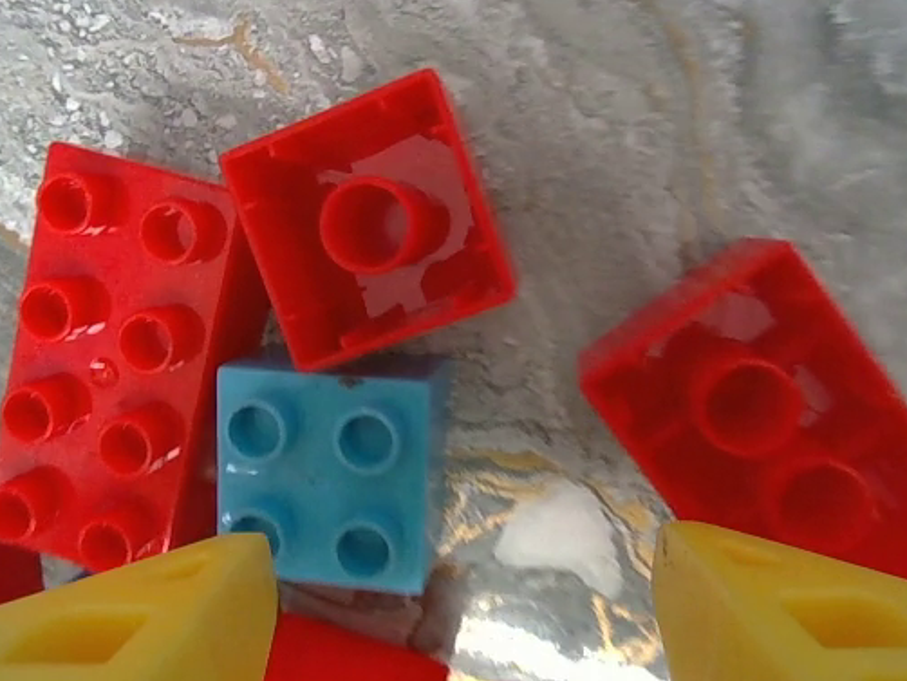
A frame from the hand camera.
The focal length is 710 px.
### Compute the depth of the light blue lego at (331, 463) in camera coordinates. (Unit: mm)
101 millimeters.

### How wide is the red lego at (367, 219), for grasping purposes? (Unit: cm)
3.2 centimeters.

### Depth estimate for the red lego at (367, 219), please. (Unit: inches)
3.9 inches.

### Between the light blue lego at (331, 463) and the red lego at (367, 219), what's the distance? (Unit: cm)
3.5 centimeters.

